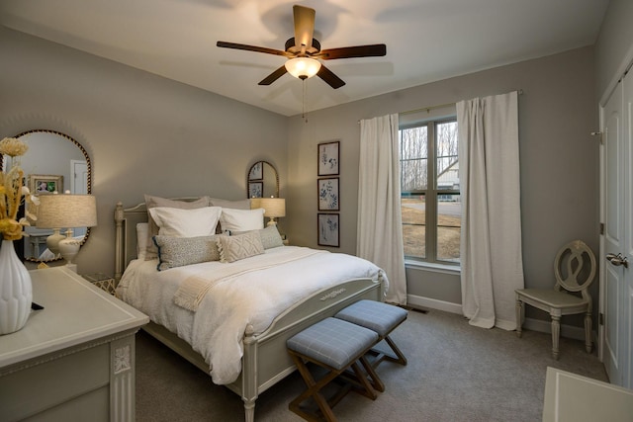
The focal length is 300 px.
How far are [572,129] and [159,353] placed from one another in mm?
4255

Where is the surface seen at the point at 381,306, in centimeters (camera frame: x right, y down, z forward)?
(52, 77, 238)

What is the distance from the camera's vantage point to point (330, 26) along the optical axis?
2.37 m

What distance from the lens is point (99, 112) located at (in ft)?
9.41

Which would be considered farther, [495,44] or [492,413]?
[495,44]

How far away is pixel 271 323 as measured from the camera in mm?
1791

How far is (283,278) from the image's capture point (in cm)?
211

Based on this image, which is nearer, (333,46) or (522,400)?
(522,400)

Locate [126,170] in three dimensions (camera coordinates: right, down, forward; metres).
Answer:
(-1.96, -0.42, 3.06)

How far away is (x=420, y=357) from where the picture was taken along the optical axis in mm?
2500

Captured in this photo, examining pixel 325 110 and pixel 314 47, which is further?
pixel 325 110

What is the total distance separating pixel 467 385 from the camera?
2.12m

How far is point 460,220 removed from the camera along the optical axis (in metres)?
3.49

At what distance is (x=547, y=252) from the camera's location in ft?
9.60

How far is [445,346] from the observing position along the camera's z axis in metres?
2.69

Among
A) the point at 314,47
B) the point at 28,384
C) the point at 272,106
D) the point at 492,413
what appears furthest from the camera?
the point at 272,106

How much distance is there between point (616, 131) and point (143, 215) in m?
4.02

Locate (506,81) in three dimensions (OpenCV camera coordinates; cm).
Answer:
(198, -135, 308)

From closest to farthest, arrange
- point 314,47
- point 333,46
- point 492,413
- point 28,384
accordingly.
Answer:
1. point 28,384
2. point 492,413
3. point 314,47
4. point 333,46

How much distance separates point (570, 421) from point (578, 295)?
2645 mm

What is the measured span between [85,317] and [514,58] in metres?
3.89

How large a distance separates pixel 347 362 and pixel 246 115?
3.57m

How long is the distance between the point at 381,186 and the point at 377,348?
6.46 feet
